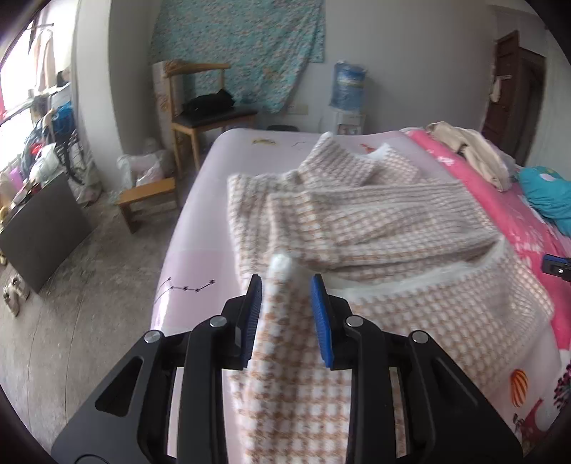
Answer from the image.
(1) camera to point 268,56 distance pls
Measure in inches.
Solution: Around 48.3 inches.
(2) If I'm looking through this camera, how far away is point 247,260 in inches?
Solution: Depth: 8.0 inches.
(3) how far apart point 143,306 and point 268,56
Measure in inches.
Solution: It's about 66.1 inches.
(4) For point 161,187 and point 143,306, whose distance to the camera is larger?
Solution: Point 161,187, I'd say.
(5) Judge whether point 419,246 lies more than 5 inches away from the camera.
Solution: yes
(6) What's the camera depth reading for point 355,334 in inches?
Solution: Around 2.8 inches.
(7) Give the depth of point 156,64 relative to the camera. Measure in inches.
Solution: Close to 37.8 inches.
